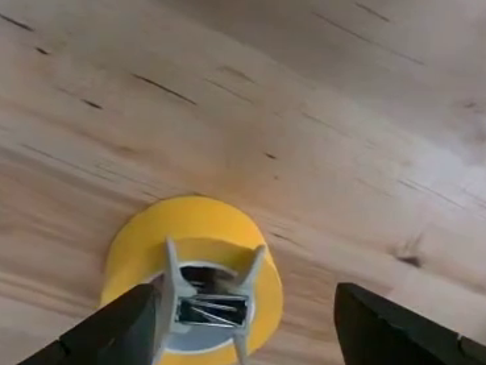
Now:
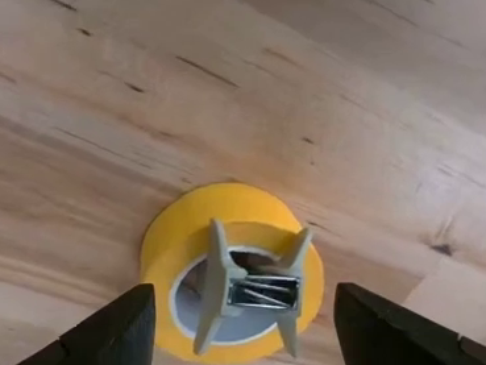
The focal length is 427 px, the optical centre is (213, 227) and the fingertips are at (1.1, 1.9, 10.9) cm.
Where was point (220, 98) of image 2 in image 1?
[179, 114]
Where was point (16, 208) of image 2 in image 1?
out of view
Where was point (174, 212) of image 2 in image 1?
[137, 225]
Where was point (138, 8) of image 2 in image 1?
[95, 28]
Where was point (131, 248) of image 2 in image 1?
[96, 258]
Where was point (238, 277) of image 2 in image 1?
[186, 295]
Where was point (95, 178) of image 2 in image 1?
[58, 191]
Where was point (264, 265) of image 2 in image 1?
[221, 279]
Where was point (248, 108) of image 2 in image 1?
[208, 125]
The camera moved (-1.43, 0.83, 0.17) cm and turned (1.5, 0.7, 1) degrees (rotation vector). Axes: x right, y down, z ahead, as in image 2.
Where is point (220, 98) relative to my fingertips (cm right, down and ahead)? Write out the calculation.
Match in image 1: (179, 114)
Lens distortion: small
Corrected for the turn = (179, 114) rotated by (-1.5, -0.7, -1) degrees = (172, 126)
Disparity in x = 172 - 220 = -48 px
Pixels from centre = 172 - 213 = -41 px
Depth = (focal length · move right - pixels from centre · move ahead) / disparity = (427 · (-1.43) - (-41) · 0.17) / (-48) = (-610.61 - (-6.97)) / (-48) = -603.64 / (-48) = 12.6 cm
Right of the camera = (x - centre x) · depth / focal length = (220 - 213) · 12.6 / 427 = 0.2 cm
Down from the camera = (y - centre y) · depth / focal length = (98 - 227) · 12.6 / 427 = -3.8 cm
From the fingertips = (right, down, depth) - fingertips = (0.2, -3.8, 12.6) - (1.1, 1.9, 10.9) = (-0.9, -5.7, 1.7) cm
Between the fingers? no
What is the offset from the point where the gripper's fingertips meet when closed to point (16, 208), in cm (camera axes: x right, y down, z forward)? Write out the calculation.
Match in image 1: out of view, so can't triangulate
Estimated depth ≈ 13.7 cm
Right of the camera = (x - centre x) · depth / focal length = (16 - 213) · 13.7 / 427 = -6.3 cm
Down from the camera = (y - centre y) · depth / focal length = (208 - 227) · 13.7 / 427 = -0.6 cm
From the fingertips = (right, down, depth) - fingertips = (-6.3, -0.6, 13.7) - (1.1, 1.9, 10.9) = (-7.4, -2.5, 2.8) cm
Between the fingers? no
